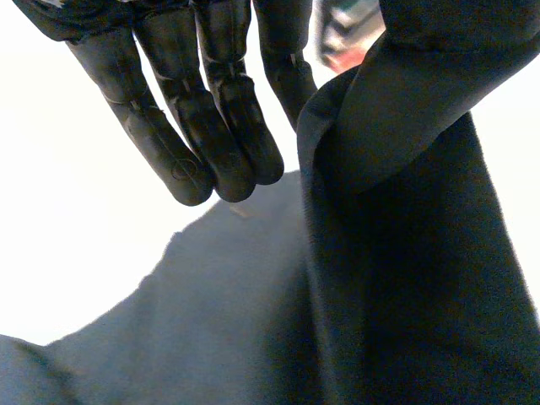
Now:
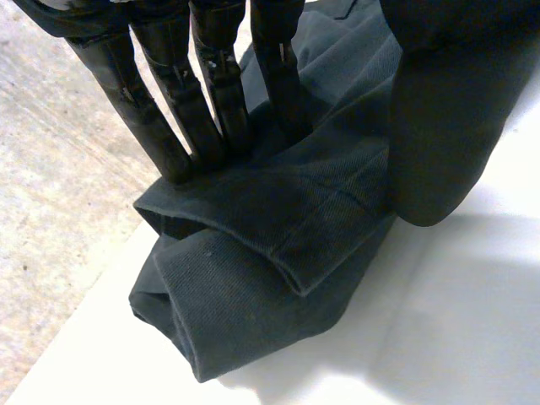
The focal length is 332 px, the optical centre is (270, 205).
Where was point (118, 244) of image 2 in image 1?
[81, 283]
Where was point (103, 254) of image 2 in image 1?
[65, 291]
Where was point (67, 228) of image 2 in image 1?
[36, 263]
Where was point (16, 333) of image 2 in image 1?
out of view
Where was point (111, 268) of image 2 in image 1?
[70, 306]
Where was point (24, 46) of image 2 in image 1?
[36, 101]
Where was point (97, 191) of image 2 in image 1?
[72, 232]
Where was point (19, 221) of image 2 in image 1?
out of view
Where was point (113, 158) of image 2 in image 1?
[93, 204]
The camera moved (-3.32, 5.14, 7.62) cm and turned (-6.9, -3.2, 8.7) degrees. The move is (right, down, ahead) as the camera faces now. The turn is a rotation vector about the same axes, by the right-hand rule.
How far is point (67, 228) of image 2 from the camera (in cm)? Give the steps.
Match in image 1: (36, 263)
Lens distortion: small
Without the rotation = (36, 263) rotated by (6.9, 3.2, -8.7) degrees = (75, 253)
Disparity in y = 253 − 228 = 25 px
Pixels from centre = 253 − 205 = 48 px
Depth = (focal length × move down − pixels from centre × move ahead) / disparity = (332 × 5.14 − 48 × 7.62) / 25 = (1706.48 − 365.76) / 25 = 1340.72 / 25 = 53.6 cm
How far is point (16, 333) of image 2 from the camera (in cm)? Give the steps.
Match in image 1: out of view, so can't triangulate
Depth by eye ≈ 49.7 cm
